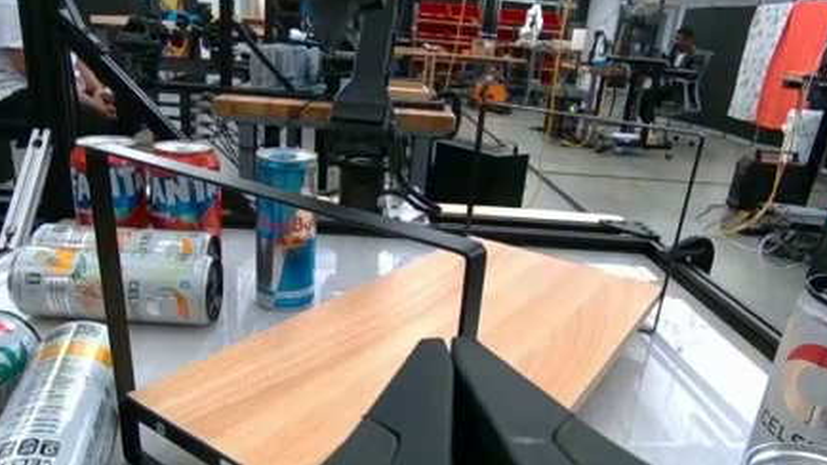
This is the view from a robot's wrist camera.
| hand move to the slim can at (44, 456) | 6.4 inches to the left, then 4.5 inches down, then 5.1 inches forward |
| gripper tip distance to the silver can at (172, 283) | 16.4 inches |
